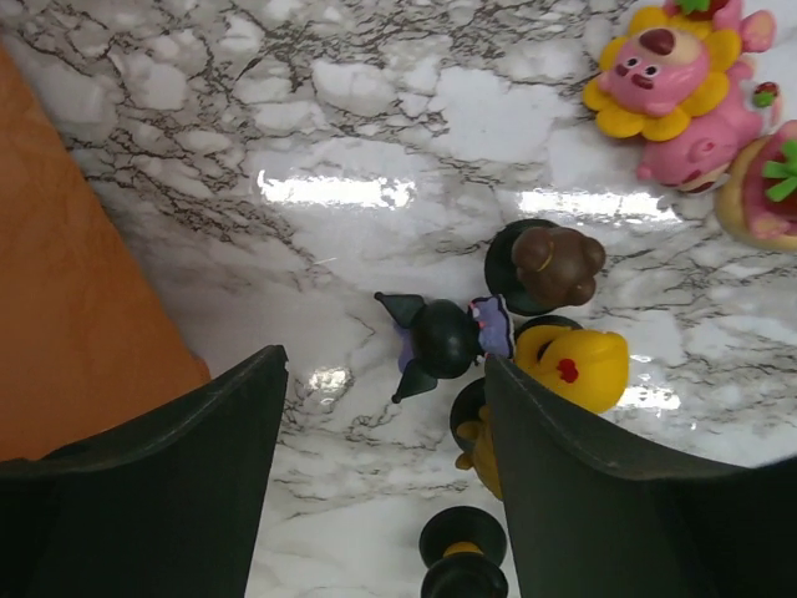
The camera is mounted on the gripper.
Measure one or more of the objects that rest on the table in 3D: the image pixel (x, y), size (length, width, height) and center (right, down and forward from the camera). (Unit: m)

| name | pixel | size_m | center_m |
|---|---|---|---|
| pink bear flower figurine | [655, 71] | [0.032, 0.030, 0.039] | [0.104, -0.093, 0.206] |

